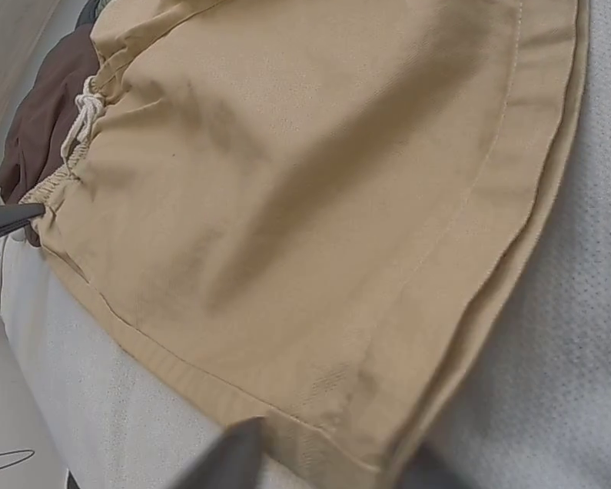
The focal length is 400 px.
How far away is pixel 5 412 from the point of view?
34.79 inches

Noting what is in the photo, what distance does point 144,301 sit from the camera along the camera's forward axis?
8.07 inches

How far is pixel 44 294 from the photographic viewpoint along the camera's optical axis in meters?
0.396

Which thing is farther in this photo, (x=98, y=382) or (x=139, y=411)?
(x=98, y=382)

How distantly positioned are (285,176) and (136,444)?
16.2 cm

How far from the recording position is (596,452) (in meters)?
0.068

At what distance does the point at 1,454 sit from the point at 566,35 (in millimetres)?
1353

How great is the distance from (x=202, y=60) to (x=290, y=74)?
71 mm

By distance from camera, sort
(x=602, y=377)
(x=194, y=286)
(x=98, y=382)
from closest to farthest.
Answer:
(x=602, y=377) < (x=194, y=286) < (x=98, y=382)

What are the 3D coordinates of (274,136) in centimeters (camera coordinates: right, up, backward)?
(-1.2, 4.2, -15.1)

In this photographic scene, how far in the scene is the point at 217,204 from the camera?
0.171 metres

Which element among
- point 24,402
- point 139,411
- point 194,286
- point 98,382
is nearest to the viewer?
point 194,286

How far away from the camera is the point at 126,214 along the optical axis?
0.795 feet

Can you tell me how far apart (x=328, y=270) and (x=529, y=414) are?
69 mm

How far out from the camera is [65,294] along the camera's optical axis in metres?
0.333

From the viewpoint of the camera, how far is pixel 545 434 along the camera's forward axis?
0.077m

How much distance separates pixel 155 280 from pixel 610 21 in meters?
0.217

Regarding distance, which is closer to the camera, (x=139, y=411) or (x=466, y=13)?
(x=466, y=13)

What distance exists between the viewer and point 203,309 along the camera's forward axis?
0.159 m

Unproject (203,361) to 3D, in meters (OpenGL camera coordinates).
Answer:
(-0.040, -0.046, -0.151)

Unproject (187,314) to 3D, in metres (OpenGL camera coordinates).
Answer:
(-0.052, -0.031, -0.171)

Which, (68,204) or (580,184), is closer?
(580,184)

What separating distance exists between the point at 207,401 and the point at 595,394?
120 millimetres
